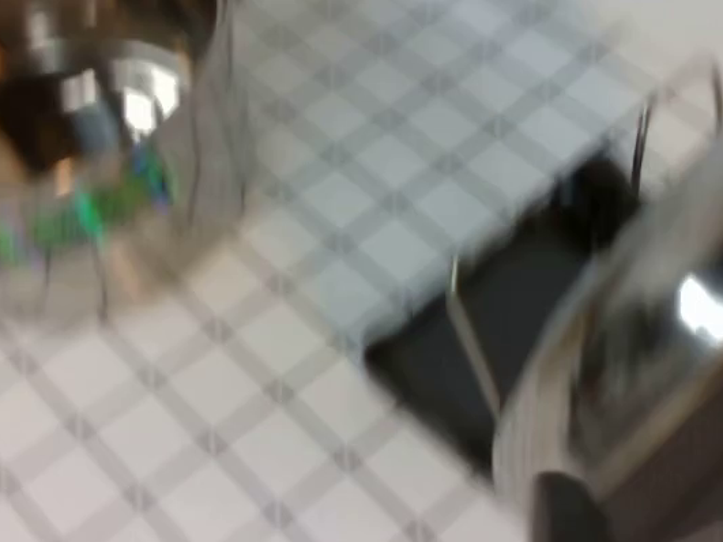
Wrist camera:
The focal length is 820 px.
The z-distance from the camera to pixel (494, 522) is 14.1 in.
The distance from the camera to pixel (496, 512) is 14.1 in.
Measured from the camera, pixel (492, 338) is 16.0 in away.
Taking depth into account, pixel (426, 319) and pixel (34, 229) are 7.2 in apart.
As for pixel (572, 37) and pixel (34, 229), the farther away is pixel (572, 37).
